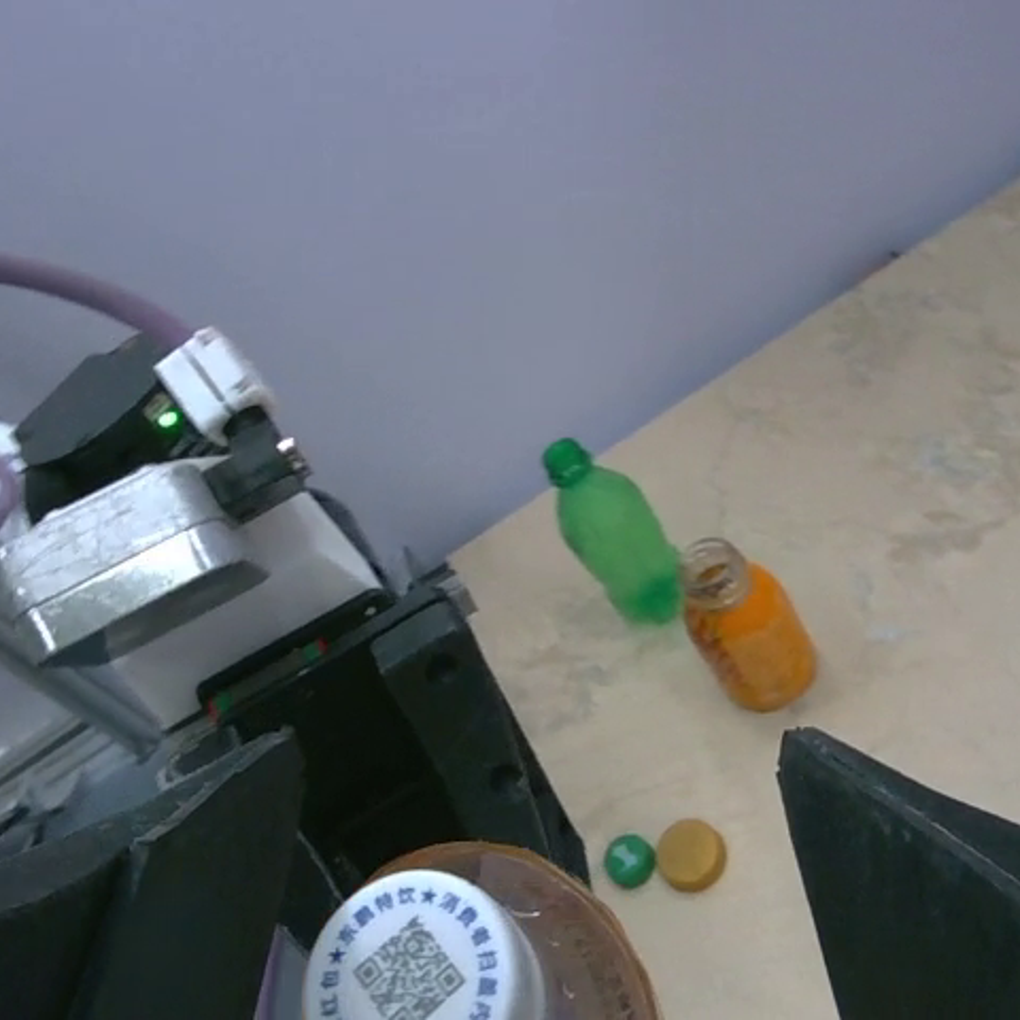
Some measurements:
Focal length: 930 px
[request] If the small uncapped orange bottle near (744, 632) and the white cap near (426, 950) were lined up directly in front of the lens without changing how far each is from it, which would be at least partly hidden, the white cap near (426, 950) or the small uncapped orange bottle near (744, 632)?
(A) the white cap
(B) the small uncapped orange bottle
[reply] (B) the small uncapped orange bottle
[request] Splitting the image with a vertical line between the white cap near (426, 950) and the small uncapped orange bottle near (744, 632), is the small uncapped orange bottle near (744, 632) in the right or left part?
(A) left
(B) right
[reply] (B) right
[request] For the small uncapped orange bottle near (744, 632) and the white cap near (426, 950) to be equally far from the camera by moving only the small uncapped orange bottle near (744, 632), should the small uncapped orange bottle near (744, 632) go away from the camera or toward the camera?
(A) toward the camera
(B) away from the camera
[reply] (A) toward the camera
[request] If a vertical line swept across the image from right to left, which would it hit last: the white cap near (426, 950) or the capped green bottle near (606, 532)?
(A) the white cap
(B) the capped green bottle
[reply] (A) the white cap
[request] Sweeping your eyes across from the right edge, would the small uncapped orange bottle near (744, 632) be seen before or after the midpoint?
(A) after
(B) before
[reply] (B) before
